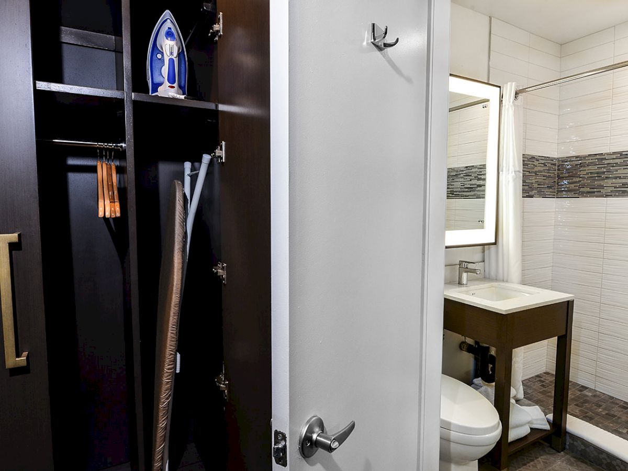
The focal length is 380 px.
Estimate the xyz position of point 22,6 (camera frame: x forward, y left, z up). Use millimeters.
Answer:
(1015, 788, 619)

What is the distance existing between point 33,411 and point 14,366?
15 centimetres

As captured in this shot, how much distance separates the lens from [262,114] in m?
0.88

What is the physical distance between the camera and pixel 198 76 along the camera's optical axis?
1655 millimetres

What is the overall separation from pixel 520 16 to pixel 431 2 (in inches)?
73.4

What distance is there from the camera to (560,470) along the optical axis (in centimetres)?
194

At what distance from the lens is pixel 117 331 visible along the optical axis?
5.24 feet

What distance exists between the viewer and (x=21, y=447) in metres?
1.08

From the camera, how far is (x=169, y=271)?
1241 millimetres

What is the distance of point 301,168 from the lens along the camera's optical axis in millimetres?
676

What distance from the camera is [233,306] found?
4.05ft

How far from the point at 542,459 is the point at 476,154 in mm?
1751

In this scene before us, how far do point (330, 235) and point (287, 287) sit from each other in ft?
0.46

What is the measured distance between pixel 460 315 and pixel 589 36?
225 cm

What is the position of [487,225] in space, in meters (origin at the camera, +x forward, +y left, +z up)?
(2.34, -1.08, 0.06)

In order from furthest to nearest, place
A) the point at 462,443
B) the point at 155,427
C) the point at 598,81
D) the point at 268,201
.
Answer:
the point at 598,81 → the point at 462,443 → the point at 155,427 → the point at 268,201

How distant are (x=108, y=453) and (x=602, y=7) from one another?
3555 mm

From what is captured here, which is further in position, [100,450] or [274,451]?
[100,450]

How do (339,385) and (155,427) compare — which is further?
(155,427)

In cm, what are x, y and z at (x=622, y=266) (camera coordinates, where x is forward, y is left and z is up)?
(253, -208, -21)

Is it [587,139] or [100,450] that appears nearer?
[100,450]

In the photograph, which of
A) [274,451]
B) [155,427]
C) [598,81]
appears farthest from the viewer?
[598,81]

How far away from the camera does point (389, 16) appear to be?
0.83 metres
